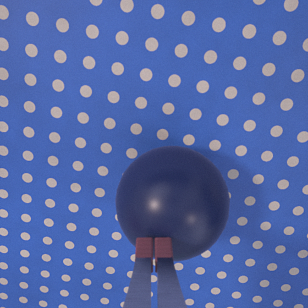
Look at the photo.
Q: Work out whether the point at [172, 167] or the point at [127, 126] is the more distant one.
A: point at [127, 126]
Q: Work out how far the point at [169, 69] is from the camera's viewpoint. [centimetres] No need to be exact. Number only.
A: 18
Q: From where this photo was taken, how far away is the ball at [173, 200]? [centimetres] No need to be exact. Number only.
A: 14
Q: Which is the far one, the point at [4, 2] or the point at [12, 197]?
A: point at [12, 197]
